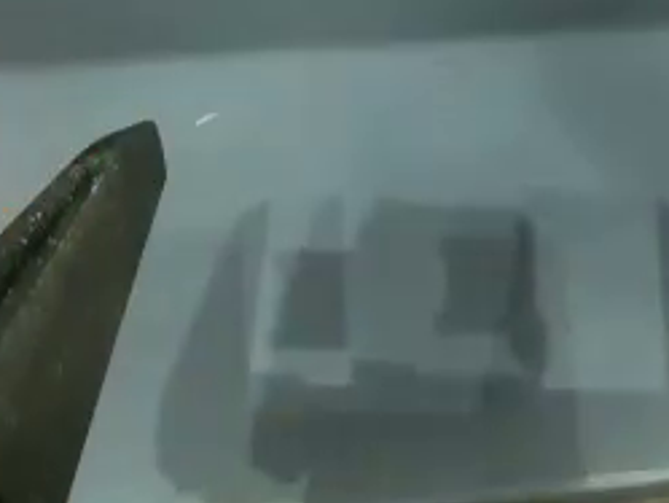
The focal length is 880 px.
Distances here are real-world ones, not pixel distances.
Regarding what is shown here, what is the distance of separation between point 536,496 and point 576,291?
1.96 inches

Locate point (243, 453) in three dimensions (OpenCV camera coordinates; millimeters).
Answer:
(-20, 45, 203)

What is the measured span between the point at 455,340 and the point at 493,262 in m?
0.022

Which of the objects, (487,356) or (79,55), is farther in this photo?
(79,55)

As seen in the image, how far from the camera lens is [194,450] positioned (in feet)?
0.669

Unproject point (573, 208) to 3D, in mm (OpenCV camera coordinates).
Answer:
(62, -11, 221)

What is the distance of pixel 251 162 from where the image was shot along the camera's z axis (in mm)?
233

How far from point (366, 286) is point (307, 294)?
0.014 m

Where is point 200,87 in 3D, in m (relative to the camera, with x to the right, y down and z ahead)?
(-0.036, -0.045, 0.243)

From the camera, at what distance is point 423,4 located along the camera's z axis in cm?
25.0

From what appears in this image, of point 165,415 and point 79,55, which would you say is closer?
point 165,415

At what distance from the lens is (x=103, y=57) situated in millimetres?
249

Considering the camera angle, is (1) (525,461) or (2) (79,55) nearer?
(1) (525,461)

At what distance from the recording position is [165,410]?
20.8 centimetres

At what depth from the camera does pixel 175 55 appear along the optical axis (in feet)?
0.814

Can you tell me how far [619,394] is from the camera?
202 millimetres

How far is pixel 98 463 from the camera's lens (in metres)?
0.204

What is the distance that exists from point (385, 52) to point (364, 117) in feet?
0.072

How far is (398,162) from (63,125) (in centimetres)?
9.0

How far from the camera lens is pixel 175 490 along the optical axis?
0.201 metres
